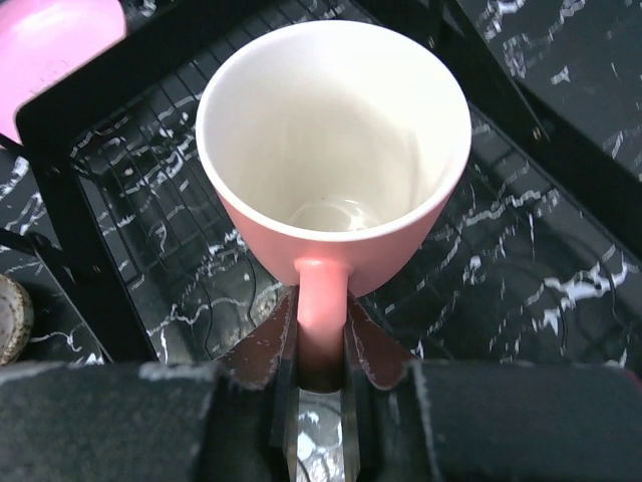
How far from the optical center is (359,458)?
63 mm

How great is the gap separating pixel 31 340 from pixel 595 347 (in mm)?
405

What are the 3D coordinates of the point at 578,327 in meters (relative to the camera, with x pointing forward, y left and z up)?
(0.240, -0.156, -0.051)

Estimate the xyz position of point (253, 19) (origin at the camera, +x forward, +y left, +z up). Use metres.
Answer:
(0.370, 0.068, 0.214)

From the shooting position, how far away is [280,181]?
0.556 feet

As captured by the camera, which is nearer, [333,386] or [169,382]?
[169,382]

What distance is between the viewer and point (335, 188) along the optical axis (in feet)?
0.61

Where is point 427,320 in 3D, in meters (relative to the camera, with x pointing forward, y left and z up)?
(0.258, -0.068, -0.050)

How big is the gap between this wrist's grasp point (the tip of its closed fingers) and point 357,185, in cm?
6.0

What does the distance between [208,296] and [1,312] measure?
0.18 meters

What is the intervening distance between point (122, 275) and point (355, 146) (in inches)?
9.39

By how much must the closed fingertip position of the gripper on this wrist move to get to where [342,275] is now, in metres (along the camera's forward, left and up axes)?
(-0.037, -0.007, 0.011)

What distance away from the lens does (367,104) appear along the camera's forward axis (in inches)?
5.93

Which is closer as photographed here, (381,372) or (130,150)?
(381,372)

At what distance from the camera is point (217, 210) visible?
316 mm

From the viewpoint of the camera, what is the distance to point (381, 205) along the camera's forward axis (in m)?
0.18

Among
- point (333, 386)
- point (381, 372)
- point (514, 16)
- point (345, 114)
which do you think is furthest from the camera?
point (514, 16)

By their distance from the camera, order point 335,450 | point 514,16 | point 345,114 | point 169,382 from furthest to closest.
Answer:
point 514,16, point 335,450, point 345,114, point 169,382

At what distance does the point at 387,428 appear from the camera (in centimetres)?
4.9

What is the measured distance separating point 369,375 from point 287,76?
0.11 metres

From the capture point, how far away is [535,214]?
267mm

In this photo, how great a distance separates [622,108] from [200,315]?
34.1 cm

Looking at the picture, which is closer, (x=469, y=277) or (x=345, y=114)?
(x=345, y=114)

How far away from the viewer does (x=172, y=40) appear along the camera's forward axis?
323 mm

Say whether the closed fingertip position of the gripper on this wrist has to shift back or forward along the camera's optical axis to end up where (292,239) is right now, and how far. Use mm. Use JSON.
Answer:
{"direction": "back", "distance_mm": 45}

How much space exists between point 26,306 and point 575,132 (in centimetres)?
39.2

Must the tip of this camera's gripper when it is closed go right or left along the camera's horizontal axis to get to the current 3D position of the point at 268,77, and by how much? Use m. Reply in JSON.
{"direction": "left", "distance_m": 0.018}
